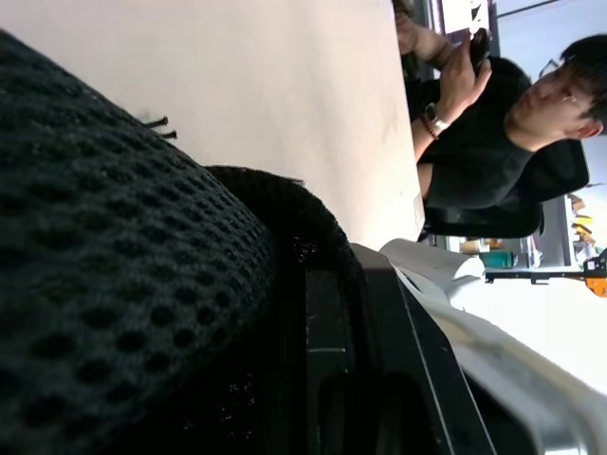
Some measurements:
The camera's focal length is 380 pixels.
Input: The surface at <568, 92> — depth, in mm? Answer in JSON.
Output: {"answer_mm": 774}
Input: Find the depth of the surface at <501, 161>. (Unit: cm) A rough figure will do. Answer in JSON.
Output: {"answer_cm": 90}
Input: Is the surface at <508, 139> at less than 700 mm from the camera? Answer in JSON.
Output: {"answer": false}
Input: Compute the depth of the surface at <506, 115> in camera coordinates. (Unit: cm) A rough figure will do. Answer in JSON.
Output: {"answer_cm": 88}
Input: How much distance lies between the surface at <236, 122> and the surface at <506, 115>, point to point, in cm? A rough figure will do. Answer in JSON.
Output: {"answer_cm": 87}
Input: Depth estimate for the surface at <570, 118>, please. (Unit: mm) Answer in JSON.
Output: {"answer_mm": 789}
